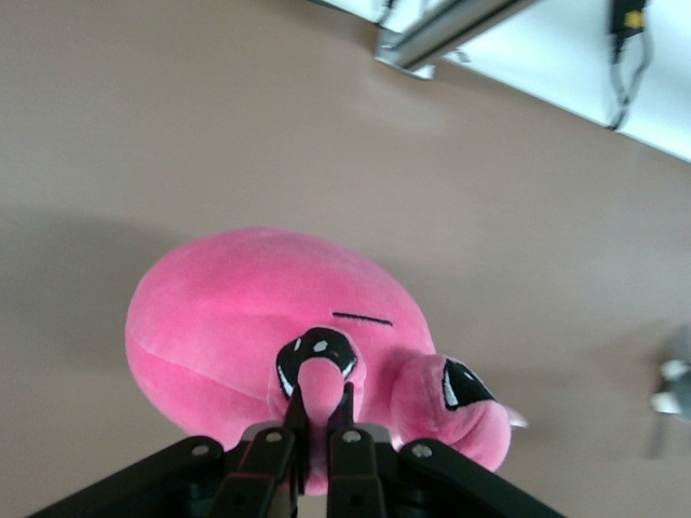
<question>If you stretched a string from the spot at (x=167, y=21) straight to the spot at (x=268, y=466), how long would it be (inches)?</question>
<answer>The estimated distance from the spot at (x=268, y=466) to the spot at (x=167, y=21) is 19 inches.</answer>
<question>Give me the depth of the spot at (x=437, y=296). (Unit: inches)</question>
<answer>Along the camera's viewing axis, the spot at (x=437, y=296) is 24 inches out.</answer>
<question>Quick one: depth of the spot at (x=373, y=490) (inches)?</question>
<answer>Seen from the camera, the spot at (x=373, y=490) lies at a depth of 4 inches.</answer>
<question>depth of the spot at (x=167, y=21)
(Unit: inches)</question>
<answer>The z-distance from the camera to the spot at (x=167, y=21) is 17 inches.</answer>
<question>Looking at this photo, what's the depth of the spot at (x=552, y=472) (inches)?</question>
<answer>The spot at (x=552, y=472) lies at roughly 30 inches from the camera.</answer>
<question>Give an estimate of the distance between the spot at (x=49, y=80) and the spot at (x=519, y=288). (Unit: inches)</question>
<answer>As the crow flies, the spot at (x=49, y=80) to the spot at (x=519, y=288) is 26 inches.</answer>
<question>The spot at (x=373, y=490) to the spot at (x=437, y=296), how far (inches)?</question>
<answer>A straight line from the spot at (x=373, y=490) to the spot at (x=437, y=296) would be 21 inches long.</answer>
